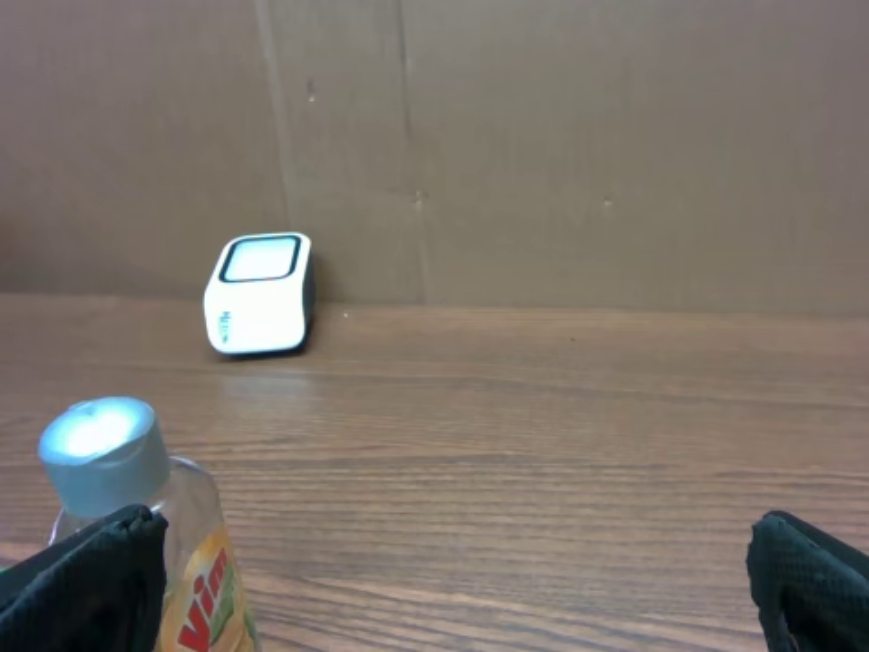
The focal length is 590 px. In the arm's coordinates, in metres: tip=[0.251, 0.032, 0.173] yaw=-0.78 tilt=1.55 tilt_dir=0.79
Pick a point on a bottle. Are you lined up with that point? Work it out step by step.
Bottle: at (109, 468)
Where the gripper would land, going straight down: below the picture
Gap right in the picture ≈ -0.105 m
Gap up in the picture ≈ 0.061 m
Picture right, in the arm's axes = (cos(yaw), sin(yaw)) = (cos(-0.78), sin(-0.78)) = (0.711, -0.703)
Picture up, in the arm's axes = (-sin(yaw), cos(yaw)) = (0.703, 0.711)
Move = gap right * picture right + gap up * picture up = -0.105 * (0.711, -0.703) + 0.061 * (0.703, 0.711) = (-0.032, 0.117) m
Target = tip + move = (0.251, 0.032) + (-0.032, 0.117) = (0.219, 0.149) m
Length of the move = sqrt((-0.032)^2 + 0.117^2) = 0.121 m
Lined up (within 0.02 m)? 0.121 >= 0.02, so no
